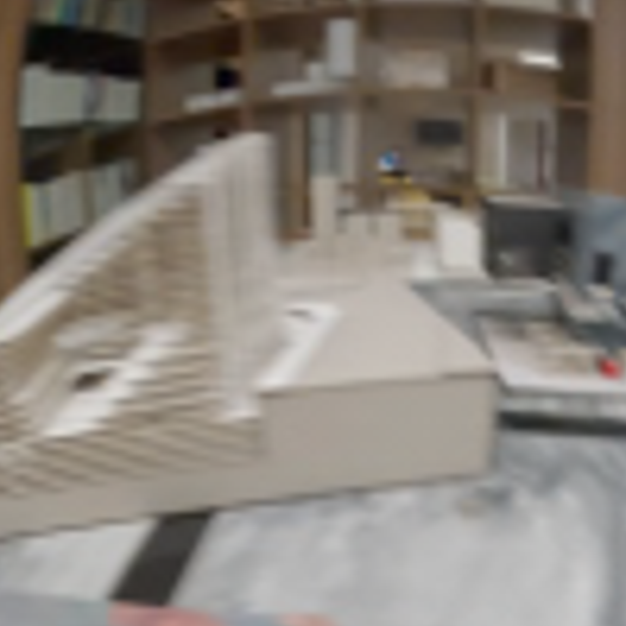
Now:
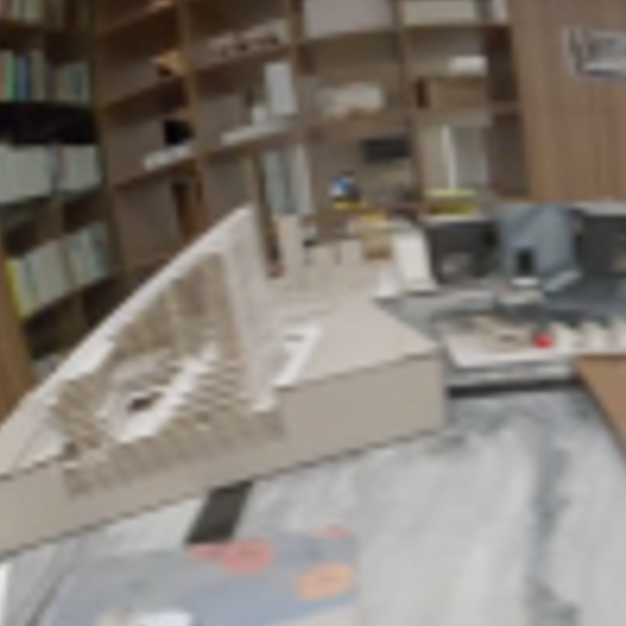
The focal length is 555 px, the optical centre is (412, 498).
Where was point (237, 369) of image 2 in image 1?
[208, 357]
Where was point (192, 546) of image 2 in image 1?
[119, 605]
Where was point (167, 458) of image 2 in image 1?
[106, 465]
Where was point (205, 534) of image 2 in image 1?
[139, 586]
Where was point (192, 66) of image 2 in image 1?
[254, 12]
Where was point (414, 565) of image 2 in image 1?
out of view
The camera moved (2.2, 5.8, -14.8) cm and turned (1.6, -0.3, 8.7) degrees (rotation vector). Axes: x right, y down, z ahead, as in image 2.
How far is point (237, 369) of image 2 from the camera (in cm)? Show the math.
Match in image 1: (208, 357)
Lens distortion: too large to triangulate
Estimated depth ≈ 48.2 cm
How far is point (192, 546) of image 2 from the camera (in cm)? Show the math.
Match in image 1: (119, 605)
Lens distortion: too large to triangulate
Estimated depth ≈ 44.7 cm
